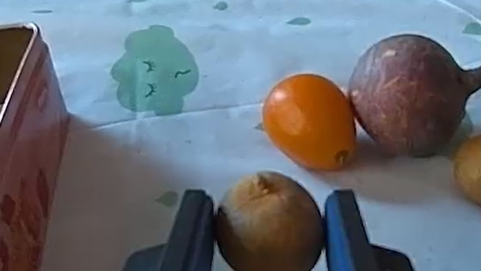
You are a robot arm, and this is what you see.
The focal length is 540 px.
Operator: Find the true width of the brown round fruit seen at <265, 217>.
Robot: 25mm.
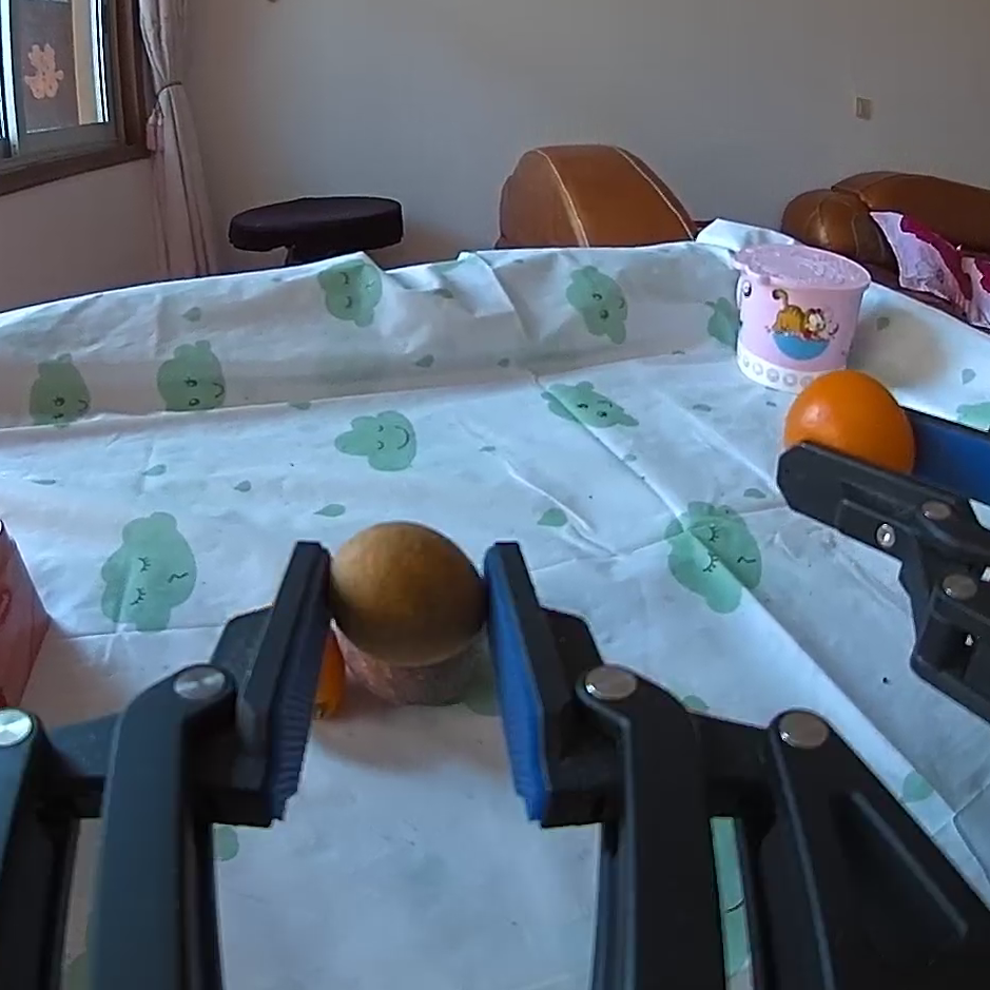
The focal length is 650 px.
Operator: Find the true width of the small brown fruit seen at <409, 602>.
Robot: 25mm.
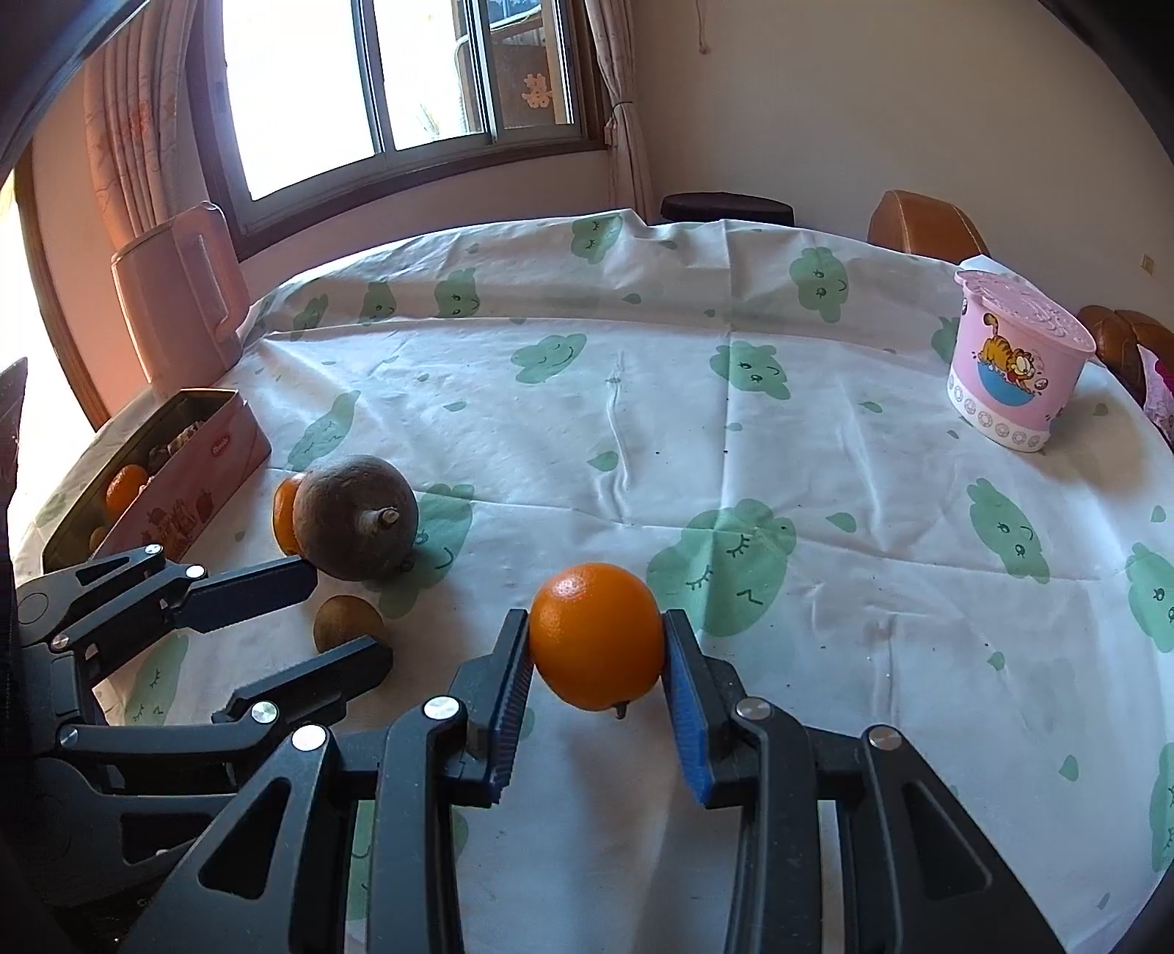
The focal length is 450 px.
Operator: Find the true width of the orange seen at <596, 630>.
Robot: 33mm.
